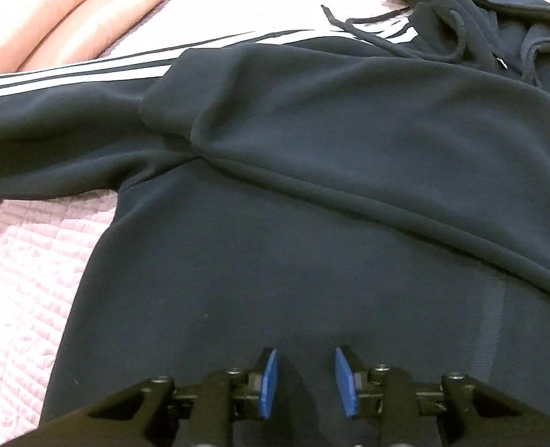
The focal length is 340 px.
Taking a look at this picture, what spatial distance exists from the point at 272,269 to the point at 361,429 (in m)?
0.097

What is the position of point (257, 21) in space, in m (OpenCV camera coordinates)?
(-0.024, -0.224, 0.323)

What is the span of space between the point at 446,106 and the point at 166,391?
9.30 inches

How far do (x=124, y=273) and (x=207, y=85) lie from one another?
0.472 feet

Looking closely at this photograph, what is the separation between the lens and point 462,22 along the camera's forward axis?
223 millimetres

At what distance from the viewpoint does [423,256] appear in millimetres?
174

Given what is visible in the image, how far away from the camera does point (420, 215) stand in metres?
0.178

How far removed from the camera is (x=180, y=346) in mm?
161

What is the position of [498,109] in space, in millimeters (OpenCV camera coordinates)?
(158, -90, 196)

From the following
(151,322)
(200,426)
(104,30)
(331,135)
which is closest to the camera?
(200,426)

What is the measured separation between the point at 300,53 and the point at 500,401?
0.813ft

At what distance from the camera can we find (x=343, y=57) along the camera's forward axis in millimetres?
231

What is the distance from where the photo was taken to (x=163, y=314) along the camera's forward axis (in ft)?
0.586

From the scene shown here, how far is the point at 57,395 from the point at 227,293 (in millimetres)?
120

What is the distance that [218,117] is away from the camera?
22.5 centimetres

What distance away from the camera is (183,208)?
0.217 metres

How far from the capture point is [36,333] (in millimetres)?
200

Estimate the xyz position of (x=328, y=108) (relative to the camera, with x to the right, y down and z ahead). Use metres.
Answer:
(0.036, -0.081, 0.223)

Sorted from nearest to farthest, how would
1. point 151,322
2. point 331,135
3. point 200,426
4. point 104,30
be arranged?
point 200,426, point 151,322, point 331,135, point 104,30

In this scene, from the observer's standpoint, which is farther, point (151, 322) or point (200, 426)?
point (151, 322)

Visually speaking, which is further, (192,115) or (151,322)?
(192,115)

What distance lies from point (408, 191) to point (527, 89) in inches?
5.43
